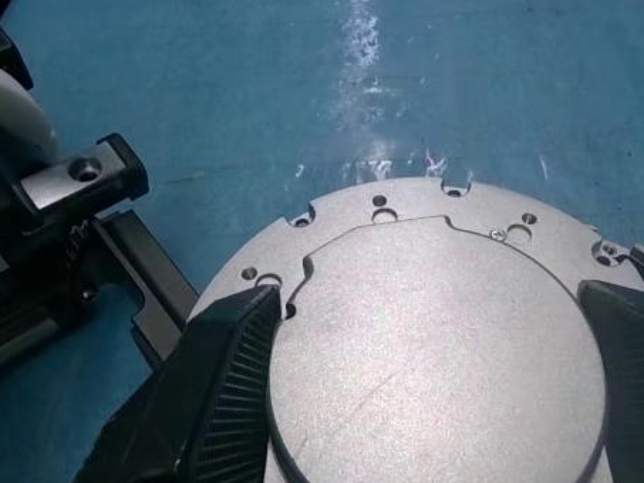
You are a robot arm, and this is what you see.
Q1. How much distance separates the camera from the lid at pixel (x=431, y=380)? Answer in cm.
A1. Around 8.7 cm.

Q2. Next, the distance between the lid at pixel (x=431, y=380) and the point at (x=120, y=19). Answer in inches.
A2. Around 7.7 in.

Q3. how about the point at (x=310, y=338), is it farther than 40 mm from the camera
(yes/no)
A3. Yes.

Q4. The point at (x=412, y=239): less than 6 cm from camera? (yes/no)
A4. No.

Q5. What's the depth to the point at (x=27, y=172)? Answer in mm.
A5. Around 128 mm.

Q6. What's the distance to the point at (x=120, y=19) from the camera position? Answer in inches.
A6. Around 8.7 in.

